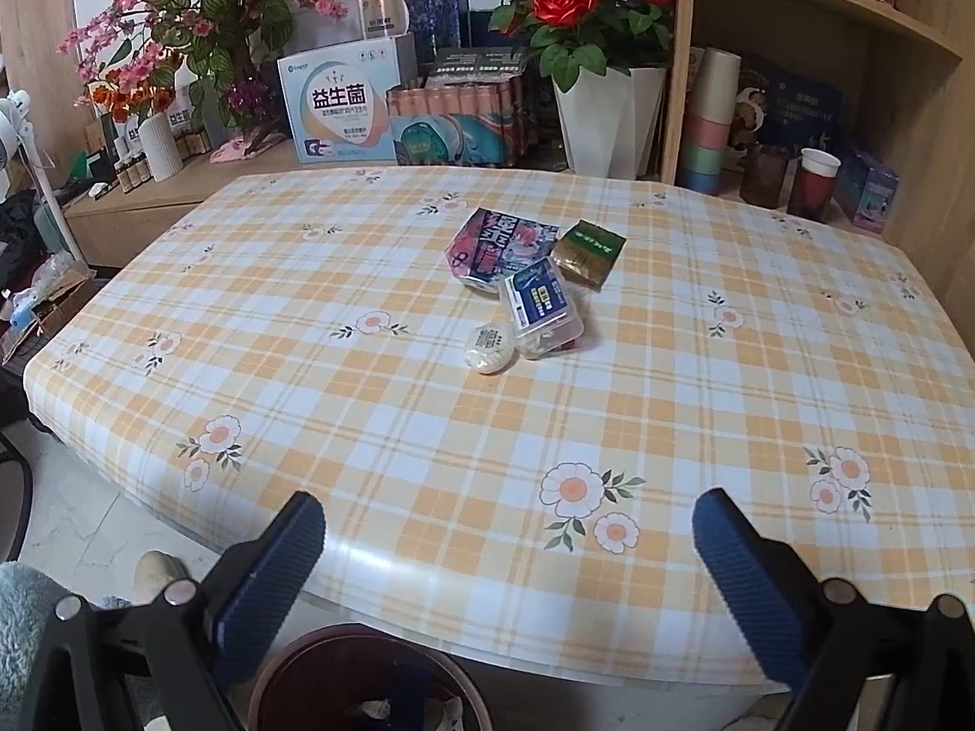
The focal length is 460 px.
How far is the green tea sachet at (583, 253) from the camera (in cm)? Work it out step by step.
Real span ≈ 6.1 cm
Edge pixels: (557, 240), (613, 268)
Span in pixels = √((613 − 557)² + (268 − 240)²) = 63 px
Depth = focal length × real span / span in pixels = 460 × 6.1 / 63 = 44.5 cm
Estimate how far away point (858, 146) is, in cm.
60.2
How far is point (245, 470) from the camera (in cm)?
28.6
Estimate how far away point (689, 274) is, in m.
0.437
